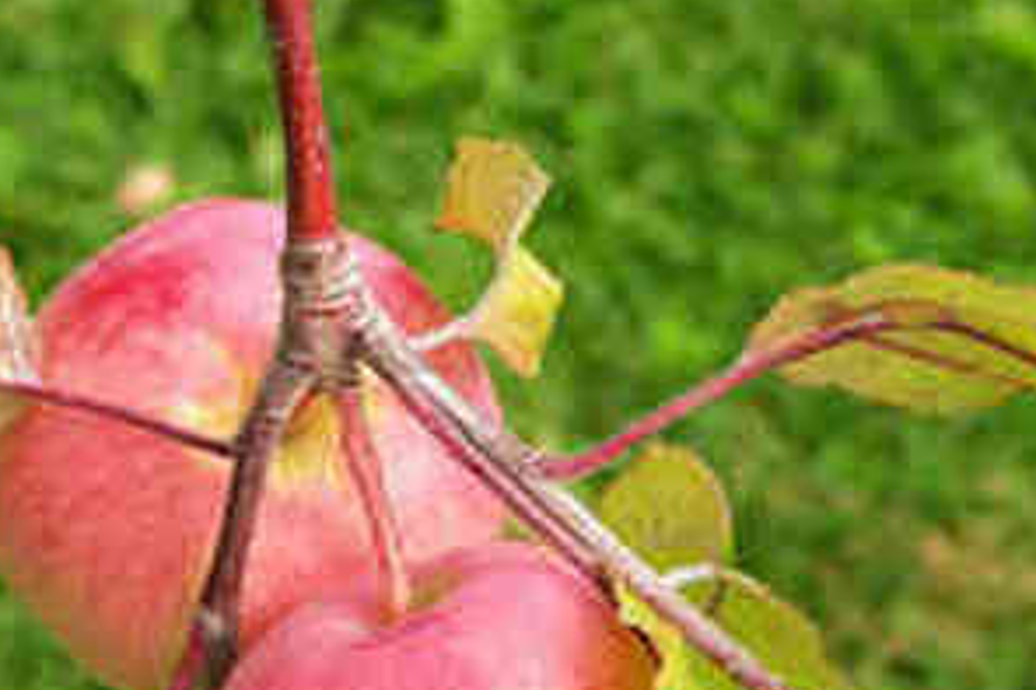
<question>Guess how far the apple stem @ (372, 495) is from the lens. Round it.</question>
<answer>about 49cm</answer>
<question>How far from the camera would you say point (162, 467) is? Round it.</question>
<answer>about 52cm</answer>
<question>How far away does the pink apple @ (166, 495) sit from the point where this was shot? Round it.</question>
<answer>about 52cm</answer>
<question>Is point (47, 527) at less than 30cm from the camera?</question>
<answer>no</answer>
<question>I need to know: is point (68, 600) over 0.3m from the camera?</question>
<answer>yes</answer>
